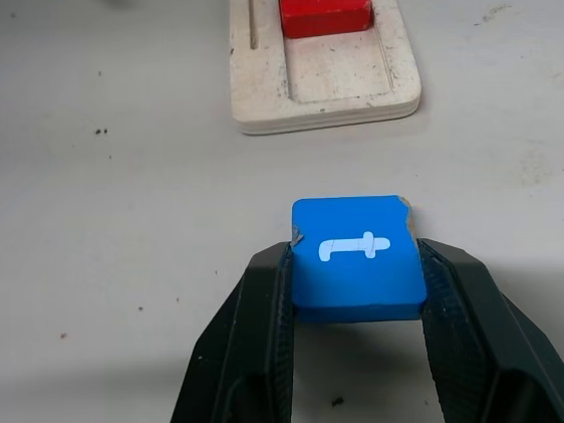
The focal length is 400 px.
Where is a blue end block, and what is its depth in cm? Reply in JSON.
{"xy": [357, 263], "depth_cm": 9.1}
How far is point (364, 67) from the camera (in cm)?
12.9
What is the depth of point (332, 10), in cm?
13.1
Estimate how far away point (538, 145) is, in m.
0.113
